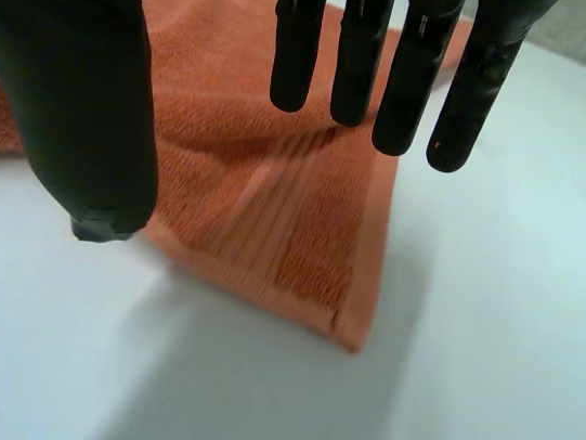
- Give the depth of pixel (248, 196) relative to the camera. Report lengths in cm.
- 20.4 cm from the camera.
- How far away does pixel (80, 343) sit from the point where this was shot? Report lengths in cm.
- About 14.0 cm.
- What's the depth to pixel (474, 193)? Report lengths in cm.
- Depth: 26.5 cm.
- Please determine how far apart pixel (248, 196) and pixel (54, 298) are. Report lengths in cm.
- 9.1 cm or so.
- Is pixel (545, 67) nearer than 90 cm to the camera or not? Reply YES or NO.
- YES.
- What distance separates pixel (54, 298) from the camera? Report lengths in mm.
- It's about 148 mm away.
